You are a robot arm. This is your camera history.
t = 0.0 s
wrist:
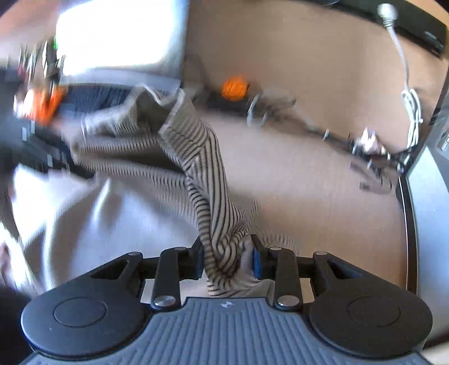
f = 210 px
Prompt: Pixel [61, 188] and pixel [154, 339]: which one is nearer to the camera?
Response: It looks like pixel [154, 339] is nearer.

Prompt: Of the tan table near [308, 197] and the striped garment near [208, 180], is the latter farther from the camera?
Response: Nope

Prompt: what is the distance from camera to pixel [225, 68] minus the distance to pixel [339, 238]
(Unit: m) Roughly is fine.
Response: The gap is 0.21 metres.

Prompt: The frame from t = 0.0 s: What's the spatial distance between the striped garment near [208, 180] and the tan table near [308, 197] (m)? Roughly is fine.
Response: Around 0.23 metres.

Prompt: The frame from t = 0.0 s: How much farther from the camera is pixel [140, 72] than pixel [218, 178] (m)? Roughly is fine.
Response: By about 0.25 metres.

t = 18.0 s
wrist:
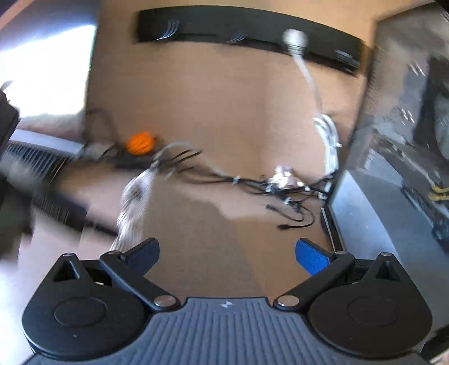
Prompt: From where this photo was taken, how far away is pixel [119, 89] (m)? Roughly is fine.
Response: Estimated at 0.42 metres.

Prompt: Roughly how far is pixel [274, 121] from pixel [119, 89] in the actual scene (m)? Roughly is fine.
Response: Looks like 0.38 metres.

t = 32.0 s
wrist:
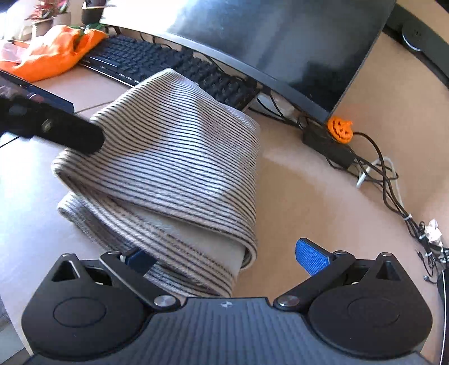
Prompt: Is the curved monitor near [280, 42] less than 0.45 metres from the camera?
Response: Yep

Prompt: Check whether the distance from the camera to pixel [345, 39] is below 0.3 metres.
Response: Yep

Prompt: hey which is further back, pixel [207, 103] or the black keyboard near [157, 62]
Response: I'd go with the black keyboard near [157, 62].

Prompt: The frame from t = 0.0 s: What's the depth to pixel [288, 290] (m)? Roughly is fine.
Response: Around 0.06 metres.

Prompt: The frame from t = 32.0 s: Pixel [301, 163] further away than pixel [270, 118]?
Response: Nope

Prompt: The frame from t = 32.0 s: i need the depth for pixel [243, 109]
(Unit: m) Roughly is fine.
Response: About 0.30 metres from the camera.

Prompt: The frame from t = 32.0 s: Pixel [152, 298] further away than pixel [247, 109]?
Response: Nope

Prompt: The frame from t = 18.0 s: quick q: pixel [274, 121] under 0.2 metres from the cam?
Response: Nope

